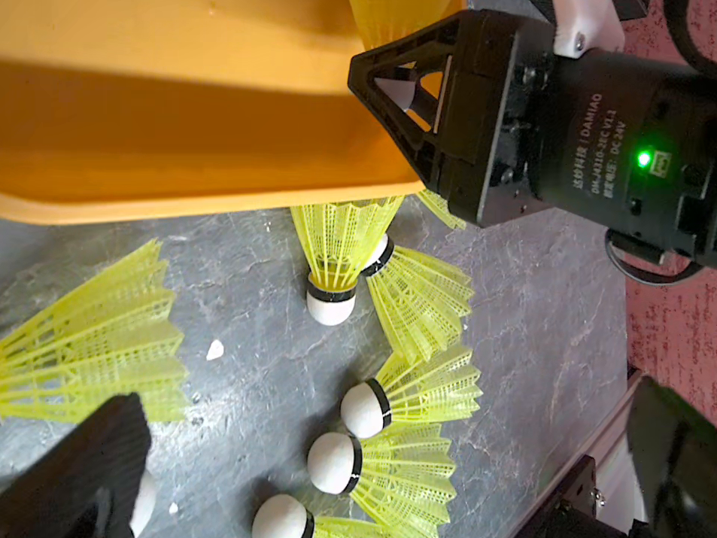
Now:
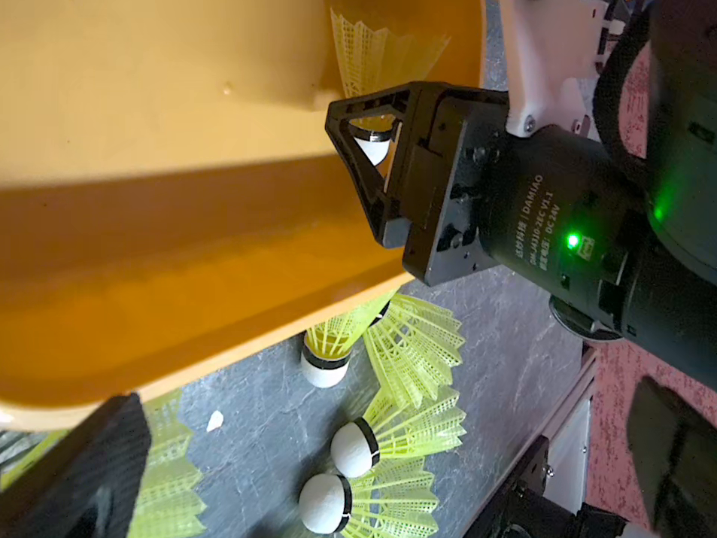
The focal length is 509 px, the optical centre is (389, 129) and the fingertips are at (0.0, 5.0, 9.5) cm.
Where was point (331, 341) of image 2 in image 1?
[332, 270]
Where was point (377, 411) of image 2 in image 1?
[388, 373]
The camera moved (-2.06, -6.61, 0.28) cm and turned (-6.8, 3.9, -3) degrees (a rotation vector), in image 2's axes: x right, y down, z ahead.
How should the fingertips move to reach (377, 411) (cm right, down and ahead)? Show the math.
In image 1: (388, 373)
Lens distortion: small
With the camera's turn undone = (388, 373) rotated by (6.8, -3.9, 3) degrees = (343, 302)
Parallax in y = 302 − 411 = -109 px
Pixels from centre = 302 − 129 = 173 px
Depth = (focal length × move down − pixels from centre × move ahead) ÷ parallax = (509 × (-6.61) − 173 × 0.28) ÷ (-109) = (-3364.49 − 48.44) ÷ (-109) = -3412.93 ÷ (-109) = 31.3 cm
Right of the camera ≈ -0.7 cm
Down from the camera ≈ 16.3 cm
From the fingertips = (right, down, depth) − fingertips = (-0.7, 16.3, 31.3) − (0.0, 5.0, 9.5) = (-0.7, 11.3, 21.8) cm
Between the fingers? no
